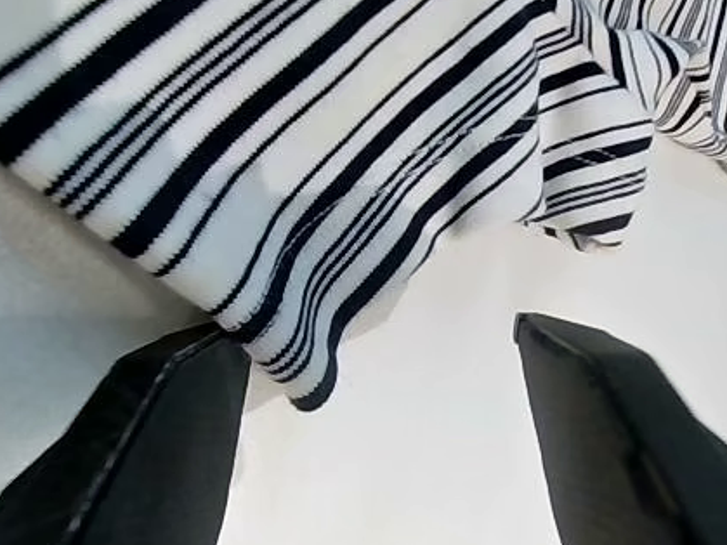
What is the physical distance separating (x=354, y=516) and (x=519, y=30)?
0.12 metres

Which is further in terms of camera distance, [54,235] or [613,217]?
[613,217]

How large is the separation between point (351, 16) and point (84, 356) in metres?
0.07

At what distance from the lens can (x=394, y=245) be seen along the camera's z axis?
10.5cm

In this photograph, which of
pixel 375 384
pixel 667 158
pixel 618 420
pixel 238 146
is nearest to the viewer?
pixel 618 420

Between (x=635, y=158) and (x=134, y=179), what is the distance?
4.78 inches

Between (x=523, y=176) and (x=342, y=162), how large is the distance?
46mm

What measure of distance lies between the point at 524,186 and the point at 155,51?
0.262 ft

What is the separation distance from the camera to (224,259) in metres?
0.08

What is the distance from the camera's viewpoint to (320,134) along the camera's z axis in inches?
3.66

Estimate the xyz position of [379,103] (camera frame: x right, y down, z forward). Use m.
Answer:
(0.003, -0.031, 0.099)

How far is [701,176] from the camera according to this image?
0.21 metres

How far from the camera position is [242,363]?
0.293 ft

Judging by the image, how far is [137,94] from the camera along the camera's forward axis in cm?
7.6

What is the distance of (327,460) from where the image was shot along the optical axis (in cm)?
11.9

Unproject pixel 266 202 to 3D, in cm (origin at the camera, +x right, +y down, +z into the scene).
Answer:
(-1.6, -1.1, 8.8)

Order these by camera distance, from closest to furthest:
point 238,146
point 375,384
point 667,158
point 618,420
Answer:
point 618,420 → point 238,146 → point 375,384 → point 667,158

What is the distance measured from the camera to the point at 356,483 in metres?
0.13

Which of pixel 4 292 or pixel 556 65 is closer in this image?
pixel 4 292

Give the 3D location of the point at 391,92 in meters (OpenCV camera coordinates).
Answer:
(0.005, -0.033, 0.100)

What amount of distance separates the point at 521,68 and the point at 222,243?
0.07 m

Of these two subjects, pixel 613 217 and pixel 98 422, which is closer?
pixel 98 422

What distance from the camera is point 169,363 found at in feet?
0.23
